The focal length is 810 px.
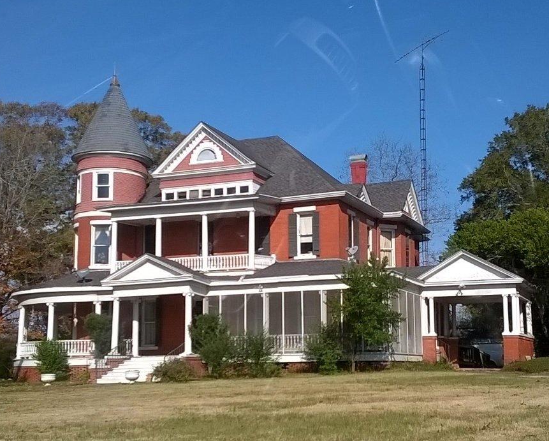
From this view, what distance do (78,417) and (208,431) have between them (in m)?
4.37

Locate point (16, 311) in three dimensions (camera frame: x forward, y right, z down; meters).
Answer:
(46.56, -14.81, 5.24)

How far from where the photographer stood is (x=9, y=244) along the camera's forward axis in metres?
43.7

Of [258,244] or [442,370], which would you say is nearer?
[442,370]

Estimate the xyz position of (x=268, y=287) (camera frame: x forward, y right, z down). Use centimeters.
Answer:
(3272, -23, 270)

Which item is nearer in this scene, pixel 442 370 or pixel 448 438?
pixel 448 438

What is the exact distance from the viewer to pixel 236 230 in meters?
37.2

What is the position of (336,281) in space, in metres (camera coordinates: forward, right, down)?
(31.24, 2.40, 2.33)

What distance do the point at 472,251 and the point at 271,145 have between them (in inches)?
444

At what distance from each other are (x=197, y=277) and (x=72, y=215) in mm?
25020

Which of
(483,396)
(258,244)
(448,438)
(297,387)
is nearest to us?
(448,438)

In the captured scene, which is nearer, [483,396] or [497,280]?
[483,396]

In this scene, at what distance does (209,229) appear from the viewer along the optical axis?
37788mm

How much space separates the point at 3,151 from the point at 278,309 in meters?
24.6

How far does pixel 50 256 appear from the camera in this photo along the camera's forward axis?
4817cm

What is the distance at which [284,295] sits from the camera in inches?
1314

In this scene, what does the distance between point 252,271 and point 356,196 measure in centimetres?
608

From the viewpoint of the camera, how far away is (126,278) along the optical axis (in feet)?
111

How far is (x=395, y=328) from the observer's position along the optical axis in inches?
1189

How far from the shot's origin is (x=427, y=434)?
12110mm

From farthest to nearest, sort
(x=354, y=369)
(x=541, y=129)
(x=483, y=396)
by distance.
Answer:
1. (x=541, y=129)
2. (x=354, y=369)
3. (x=483, y=396)

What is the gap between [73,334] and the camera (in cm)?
3889

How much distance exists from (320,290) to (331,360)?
326 centimetres
